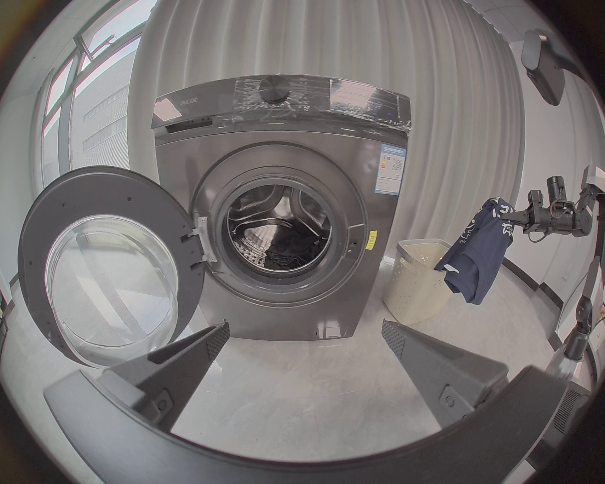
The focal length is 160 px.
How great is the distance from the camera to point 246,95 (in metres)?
0.239

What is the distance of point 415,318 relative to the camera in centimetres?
64.7

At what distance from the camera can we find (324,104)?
0.253m

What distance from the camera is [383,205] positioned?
0.361m

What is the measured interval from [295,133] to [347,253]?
310mm

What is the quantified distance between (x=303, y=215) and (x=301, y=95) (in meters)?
0.450

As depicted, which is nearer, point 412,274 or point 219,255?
point 219,255

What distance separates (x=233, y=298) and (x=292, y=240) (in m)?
0.318

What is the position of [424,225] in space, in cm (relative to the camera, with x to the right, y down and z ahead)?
(90.4, -12.2, 103.0)

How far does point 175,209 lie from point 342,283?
462mm

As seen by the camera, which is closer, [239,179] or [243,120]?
[243,120]

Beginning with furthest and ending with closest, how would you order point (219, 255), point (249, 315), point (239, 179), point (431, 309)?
point (431, 309) → point (249, 315) → point (219, 255) → point (239, 179)

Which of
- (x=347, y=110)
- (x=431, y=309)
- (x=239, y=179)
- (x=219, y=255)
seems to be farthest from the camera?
(x=431, y=309)

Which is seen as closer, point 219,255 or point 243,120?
point 243,120

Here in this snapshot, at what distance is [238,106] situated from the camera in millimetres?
245

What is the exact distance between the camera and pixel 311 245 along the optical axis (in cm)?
63.4

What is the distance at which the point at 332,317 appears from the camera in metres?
0.535

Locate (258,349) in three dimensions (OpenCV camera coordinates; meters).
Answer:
(-0.176, 0.435, 0.571)

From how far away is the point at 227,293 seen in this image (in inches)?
18.39

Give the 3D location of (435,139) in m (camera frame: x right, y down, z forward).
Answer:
(0.835, -0.639, 0.737)

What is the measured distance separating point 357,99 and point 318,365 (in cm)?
80.1

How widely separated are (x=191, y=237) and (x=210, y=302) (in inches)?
10.52

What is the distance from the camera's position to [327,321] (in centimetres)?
54.7
